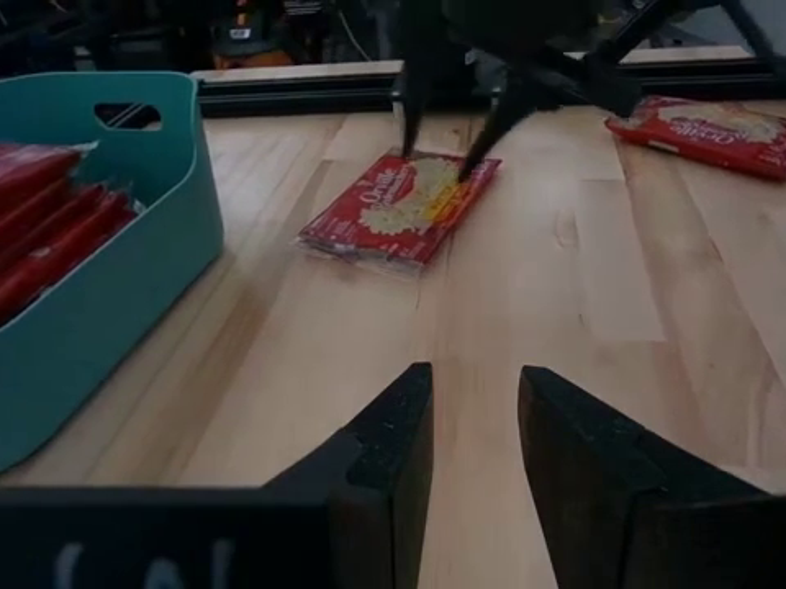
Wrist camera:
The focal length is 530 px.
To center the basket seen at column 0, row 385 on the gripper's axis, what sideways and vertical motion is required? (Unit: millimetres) left by 208 mm, down by 62 mm
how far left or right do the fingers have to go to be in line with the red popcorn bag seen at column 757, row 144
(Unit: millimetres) right by 253 mm
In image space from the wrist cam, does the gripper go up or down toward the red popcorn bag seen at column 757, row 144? up
